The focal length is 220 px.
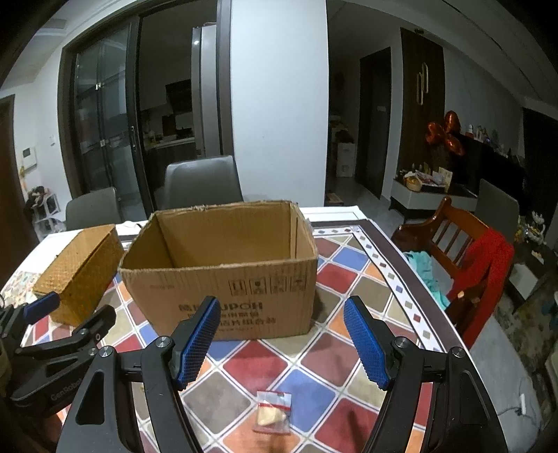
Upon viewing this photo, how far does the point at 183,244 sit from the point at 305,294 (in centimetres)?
23.1

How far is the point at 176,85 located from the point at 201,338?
3.796 m

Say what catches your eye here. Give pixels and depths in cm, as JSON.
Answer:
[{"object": "cardboard box", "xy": [223, 272], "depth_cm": 20.5}, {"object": "wooden chair", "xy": [460, 251], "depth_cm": 53.4}]

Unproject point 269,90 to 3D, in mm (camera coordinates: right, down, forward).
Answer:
(-78, -891, 1054)

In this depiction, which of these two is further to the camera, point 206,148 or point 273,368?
point 206,148

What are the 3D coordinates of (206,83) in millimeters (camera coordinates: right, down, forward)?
(-514, -1068, 1112)

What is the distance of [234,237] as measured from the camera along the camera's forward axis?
0.352 metres

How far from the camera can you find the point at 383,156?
2.447m

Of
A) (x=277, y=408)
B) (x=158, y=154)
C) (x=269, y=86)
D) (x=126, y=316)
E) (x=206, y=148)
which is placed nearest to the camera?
(x=277, y=408)

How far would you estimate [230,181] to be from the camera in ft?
3.244

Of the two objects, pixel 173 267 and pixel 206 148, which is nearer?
pixel 173 267

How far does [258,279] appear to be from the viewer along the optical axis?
0.216 m

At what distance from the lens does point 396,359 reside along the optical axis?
0.069 meters

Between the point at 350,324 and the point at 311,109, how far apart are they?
1347mm

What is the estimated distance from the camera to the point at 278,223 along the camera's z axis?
1.143 feet

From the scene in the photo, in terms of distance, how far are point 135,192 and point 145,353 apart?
181.6 cm

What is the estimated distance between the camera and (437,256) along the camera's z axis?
0.634 meters

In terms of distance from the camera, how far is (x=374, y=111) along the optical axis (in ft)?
8.119
